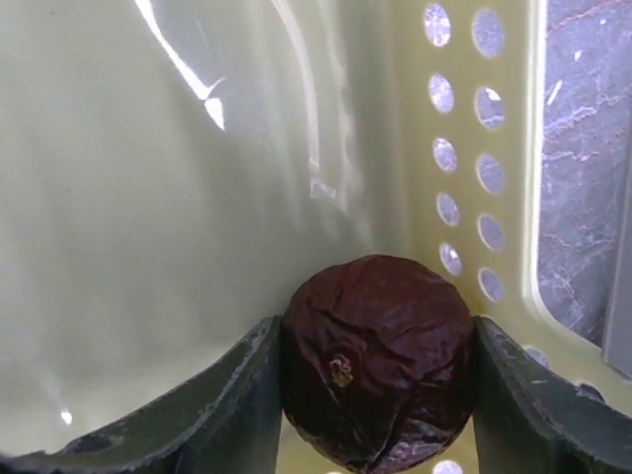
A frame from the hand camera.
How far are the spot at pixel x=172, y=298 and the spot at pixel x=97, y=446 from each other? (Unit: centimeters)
That's roughly 7.2 centimeters.
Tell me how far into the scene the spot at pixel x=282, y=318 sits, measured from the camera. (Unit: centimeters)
Looks like 13.8 centimeters.
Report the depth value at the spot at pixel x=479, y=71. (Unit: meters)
The spot at pixel x=479, y=71 sits about 0.110 meters away.
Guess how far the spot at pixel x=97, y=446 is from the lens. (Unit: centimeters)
7.3 centimeters or so.
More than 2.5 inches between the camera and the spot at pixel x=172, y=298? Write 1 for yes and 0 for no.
1
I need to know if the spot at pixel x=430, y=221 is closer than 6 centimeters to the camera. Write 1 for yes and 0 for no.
0
